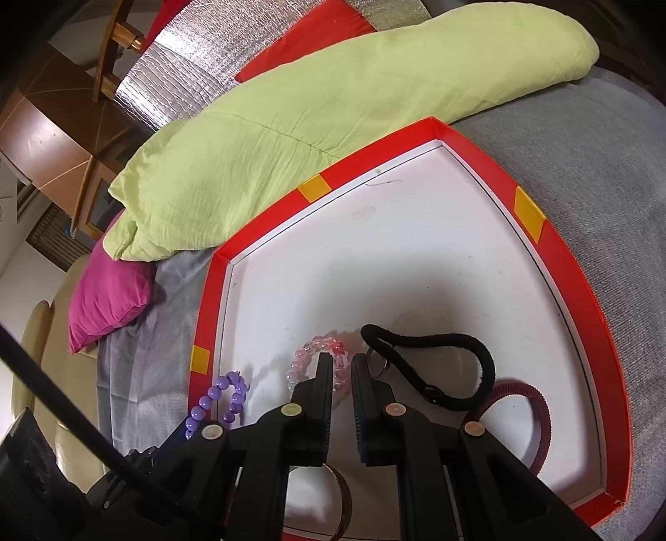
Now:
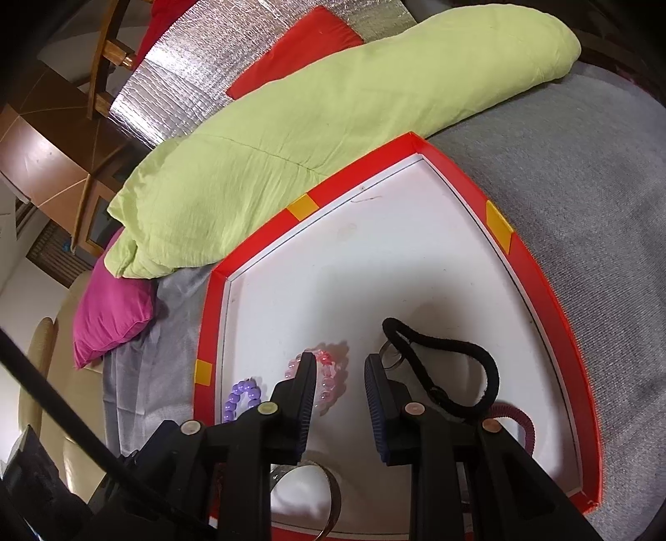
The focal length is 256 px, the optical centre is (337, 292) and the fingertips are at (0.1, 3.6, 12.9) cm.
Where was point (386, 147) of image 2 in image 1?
[406, 130]
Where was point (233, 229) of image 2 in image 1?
[238, 210]
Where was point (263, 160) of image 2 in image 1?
[274, 140]
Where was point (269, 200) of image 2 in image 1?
[278, 181]
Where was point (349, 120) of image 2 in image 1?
[368, 104]
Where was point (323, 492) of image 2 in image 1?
[329, 494]
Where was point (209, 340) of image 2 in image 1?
[208, 326]
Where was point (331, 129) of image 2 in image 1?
[349, 111]
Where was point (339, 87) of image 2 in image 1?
[359, 70]
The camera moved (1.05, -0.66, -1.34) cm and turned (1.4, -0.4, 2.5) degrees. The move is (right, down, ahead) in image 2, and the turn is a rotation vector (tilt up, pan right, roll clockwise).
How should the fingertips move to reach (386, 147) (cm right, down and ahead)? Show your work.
Same point in image 1: (406, 130)
Lens distortion: too large to triangulate
Depth by eye ≈ 19.0 cm
Right of the camera ≈ 4.2 cm
Down from the camera ≈ -12.4 cm
From the fingertips = (right, down, depth) − fingertips = (4.2, -12.4, 19.0) − (0.1, 3.6, 12.9) = (4.1, -16.0, 6.1) cm
Would the fingertips close on that exact spot? no
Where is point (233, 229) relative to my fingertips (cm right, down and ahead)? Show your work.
Same point in image 1: (238, 210)
Lens distortion: small
Corrected for the turn = (238, 210) rotated by (-1.4, 0.4, -2.5) degrees = (237, 221)
Parallax in y = 221 − 229 = -8 px, too small to triangulate
Depth by eye ≈ 31.2 cm
Right of the camera ≈ -13.7 cm
Down from the camera ≈ -8.5 cm
From the fingertips = (right, down, depth) − fingertips = (-13.7, -8.5, 31.2) − (0.1, 3.6, 12.9) = (-13.8, -12.1, 18.3) cm
Would the fingertips close on that exact spot? no
